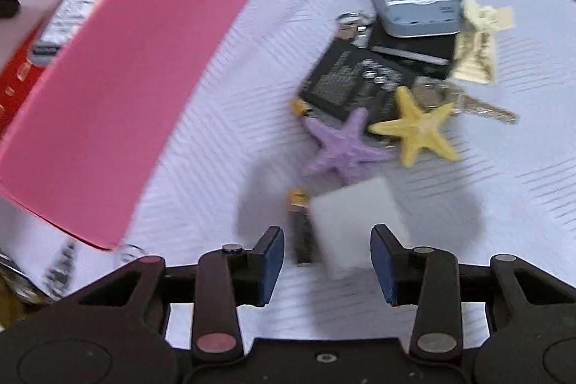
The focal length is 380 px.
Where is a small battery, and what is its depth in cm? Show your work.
Pixel: (302, 228)
Edges: (298, 189), (307, 264)
Size in the image = √((307 − 298)² + (264 − 189)²) = 76 px
Real size ≈ 4.2 cm
Depth = focal length × real size ÷ size in the image = 380 × 4.2 ÷ 76 = 21.0 cm
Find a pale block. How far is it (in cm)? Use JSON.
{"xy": [359, 221], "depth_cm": 17.7}
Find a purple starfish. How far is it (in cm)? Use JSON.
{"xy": [344, 150], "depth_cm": 21.1}
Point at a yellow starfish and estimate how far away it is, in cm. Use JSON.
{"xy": [419, 128], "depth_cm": 21.0}
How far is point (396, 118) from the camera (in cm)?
22.2
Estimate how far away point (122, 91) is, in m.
0.181
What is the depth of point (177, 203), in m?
0.212
